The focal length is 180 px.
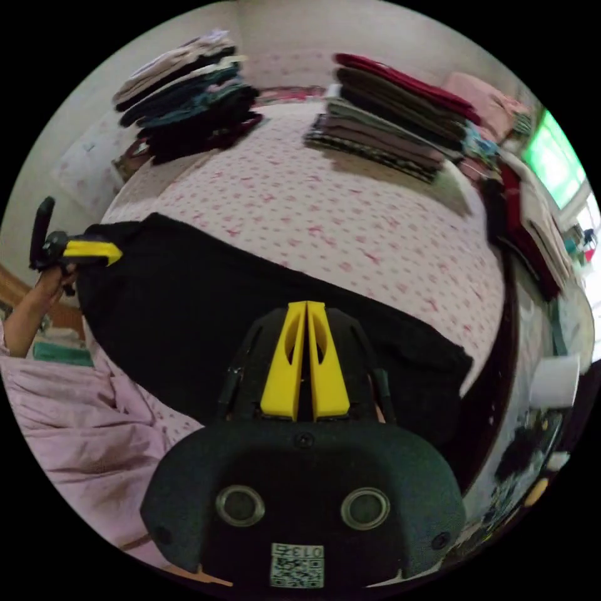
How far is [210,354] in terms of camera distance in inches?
10.39

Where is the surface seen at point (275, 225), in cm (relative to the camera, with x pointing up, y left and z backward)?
(16.7, 5.5, -33.9)

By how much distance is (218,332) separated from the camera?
0.27 meters

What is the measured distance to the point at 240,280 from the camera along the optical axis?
0.966 feet

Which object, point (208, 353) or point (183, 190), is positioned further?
point (183, 190)

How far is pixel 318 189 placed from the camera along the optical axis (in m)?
0.37

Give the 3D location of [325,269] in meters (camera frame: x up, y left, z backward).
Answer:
(0.066, -0.042, -0.309)

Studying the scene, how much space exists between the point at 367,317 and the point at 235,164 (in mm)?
569

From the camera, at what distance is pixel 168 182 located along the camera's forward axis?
16.47 inches

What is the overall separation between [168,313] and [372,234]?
43.8 centimetres

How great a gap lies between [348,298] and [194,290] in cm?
27.8

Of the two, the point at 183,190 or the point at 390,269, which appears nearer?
the point at 390,269

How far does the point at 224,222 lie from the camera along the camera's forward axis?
346mm

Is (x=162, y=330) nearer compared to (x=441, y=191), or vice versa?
(x=162, y=330)

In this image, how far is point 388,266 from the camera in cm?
31.0

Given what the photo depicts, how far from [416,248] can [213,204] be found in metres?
0.49

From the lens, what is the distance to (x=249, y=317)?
0.28 metres

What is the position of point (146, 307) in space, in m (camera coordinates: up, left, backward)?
(-0.003, 0.327, -0.285)

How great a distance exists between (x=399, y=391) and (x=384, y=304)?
150 mm

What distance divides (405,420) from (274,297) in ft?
1.01

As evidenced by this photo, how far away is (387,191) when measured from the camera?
37.1 cm
